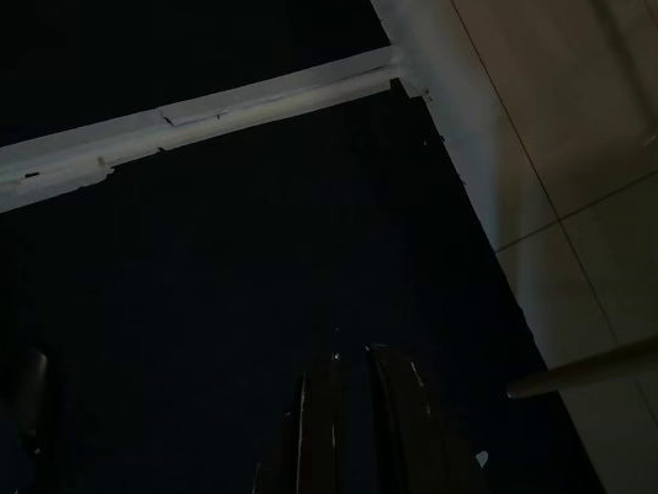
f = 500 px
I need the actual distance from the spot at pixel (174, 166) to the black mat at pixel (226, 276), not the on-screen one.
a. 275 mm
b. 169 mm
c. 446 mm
b
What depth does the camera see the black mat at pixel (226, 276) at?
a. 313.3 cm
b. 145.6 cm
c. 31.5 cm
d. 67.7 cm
d
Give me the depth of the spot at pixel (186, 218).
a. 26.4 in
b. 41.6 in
a
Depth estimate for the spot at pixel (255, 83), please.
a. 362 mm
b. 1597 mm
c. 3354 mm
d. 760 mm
d
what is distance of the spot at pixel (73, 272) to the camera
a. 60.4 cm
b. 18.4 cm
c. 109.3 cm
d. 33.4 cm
a
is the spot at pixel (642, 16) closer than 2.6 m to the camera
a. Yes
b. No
a
